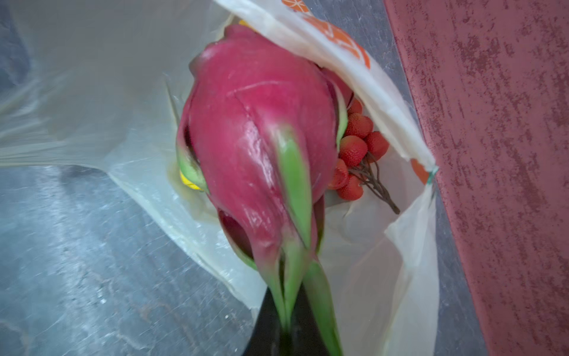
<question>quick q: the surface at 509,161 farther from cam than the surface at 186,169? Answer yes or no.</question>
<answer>yes</answer>
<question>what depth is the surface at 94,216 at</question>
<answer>It's 20.4 centimetres away.</answer>
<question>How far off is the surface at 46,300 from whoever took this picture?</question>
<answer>Roughly 18.2 centimetres.</answer>
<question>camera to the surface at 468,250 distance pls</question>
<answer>About 44.9 centimetres.</answer>
